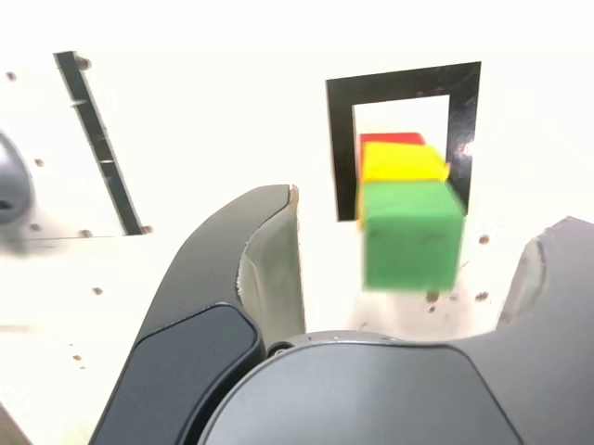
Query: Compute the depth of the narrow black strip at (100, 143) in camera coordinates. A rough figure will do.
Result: About 28 cm.
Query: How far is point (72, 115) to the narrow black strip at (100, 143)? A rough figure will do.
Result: About 3 cm.
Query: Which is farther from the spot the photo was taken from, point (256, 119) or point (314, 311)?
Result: Point (314, 311).
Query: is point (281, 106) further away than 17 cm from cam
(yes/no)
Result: Yes.
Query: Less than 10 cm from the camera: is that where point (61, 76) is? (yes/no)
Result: No.
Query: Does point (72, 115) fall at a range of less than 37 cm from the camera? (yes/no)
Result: Yes.
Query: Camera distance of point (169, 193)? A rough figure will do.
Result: About 30 cm.
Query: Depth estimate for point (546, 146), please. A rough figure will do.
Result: About 24 cm.
